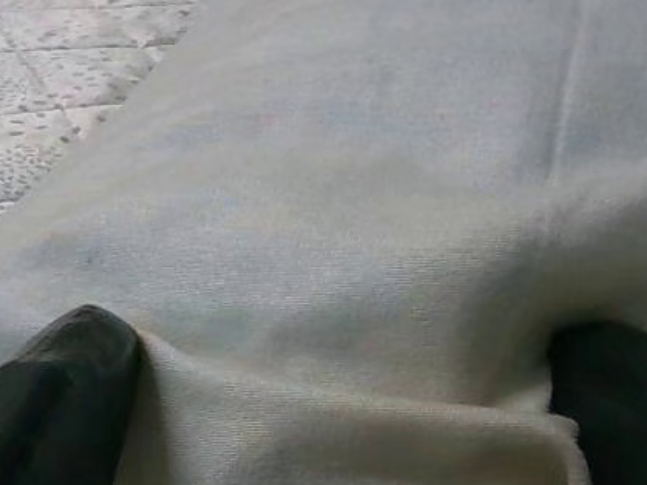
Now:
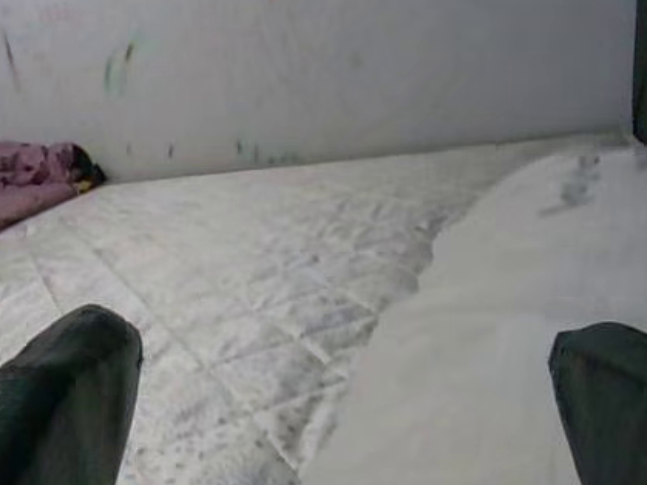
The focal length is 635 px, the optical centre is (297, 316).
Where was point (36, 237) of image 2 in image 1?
out of view
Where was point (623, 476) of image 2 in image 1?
on the gripper
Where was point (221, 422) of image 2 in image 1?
[22, 109]
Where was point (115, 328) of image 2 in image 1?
on the gripper
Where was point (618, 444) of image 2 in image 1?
on the gripper
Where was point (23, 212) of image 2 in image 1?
out of view
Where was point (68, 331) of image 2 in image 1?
on the gripper
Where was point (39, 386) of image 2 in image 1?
on the gripper
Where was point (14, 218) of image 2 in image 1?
out of view
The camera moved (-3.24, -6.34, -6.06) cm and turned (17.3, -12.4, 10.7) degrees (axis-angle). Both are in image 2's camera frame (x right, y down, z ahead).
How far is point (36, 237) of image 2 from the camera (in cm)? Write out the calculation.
In image 1: out of view, so can't triangulate
Depth ≈ 126.1 cm
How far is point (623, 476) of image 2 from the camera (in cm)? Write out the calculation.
In image 1: it moves with the camera, so can't triangulate
Depth ≈ 8.3 cm
